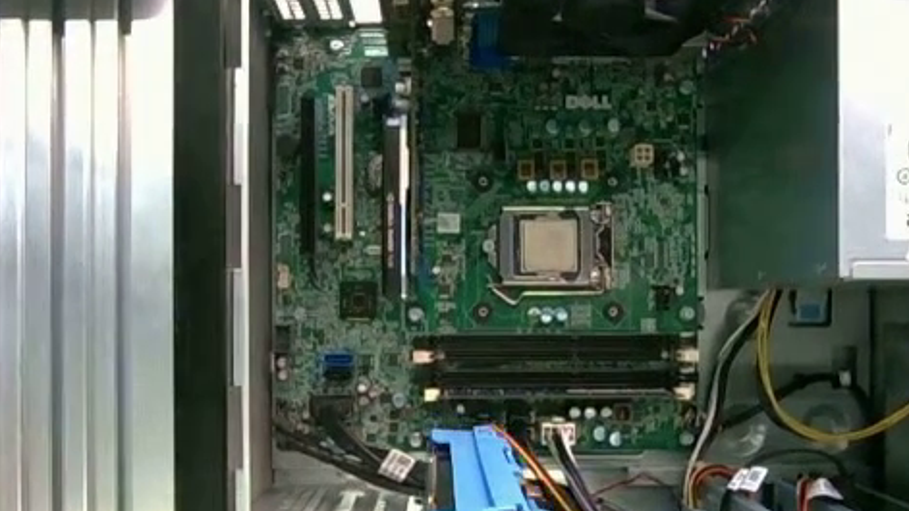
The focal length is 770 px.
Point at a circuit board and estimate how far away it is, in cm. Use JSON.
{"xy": [539, 251], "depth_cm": 43.5}
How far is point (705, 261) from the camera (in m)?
0.449
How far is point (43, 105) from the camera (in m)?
0.454
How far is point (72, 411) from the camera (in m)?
0.457
